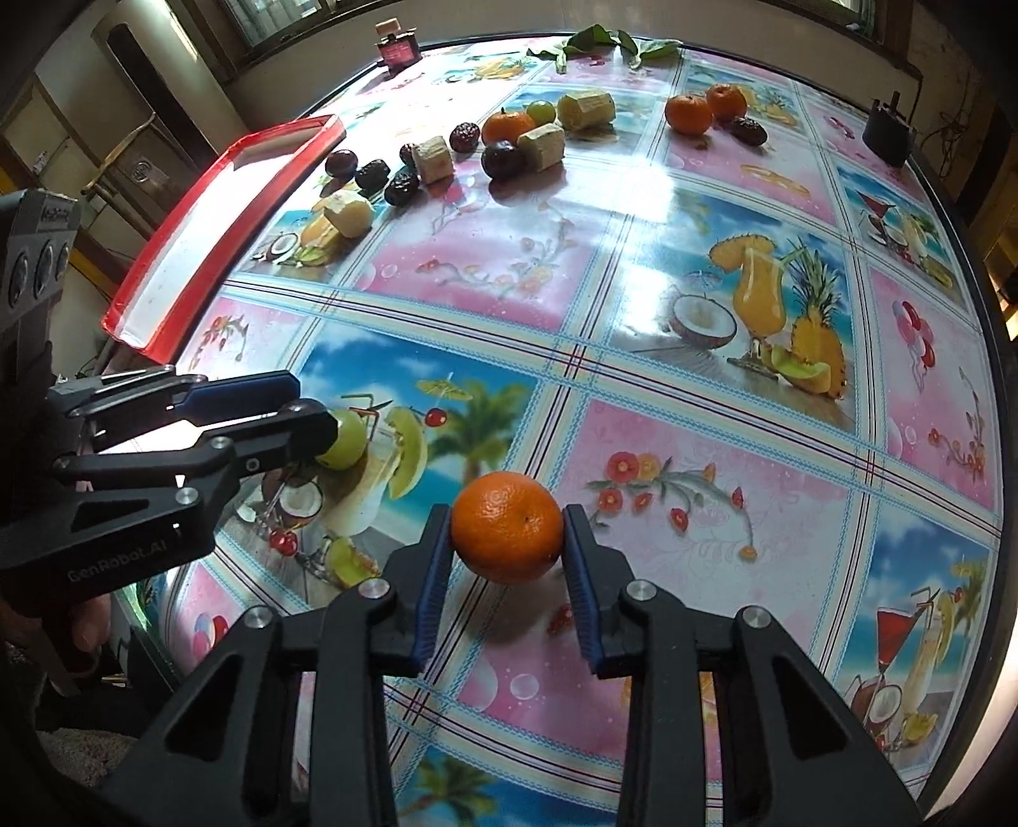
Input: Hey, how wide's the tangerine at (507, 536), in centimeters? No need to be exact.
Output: Just about 3 cm.
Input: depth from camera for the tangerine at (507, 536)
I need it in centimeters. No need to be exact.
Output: Somewhere near 10 cm.
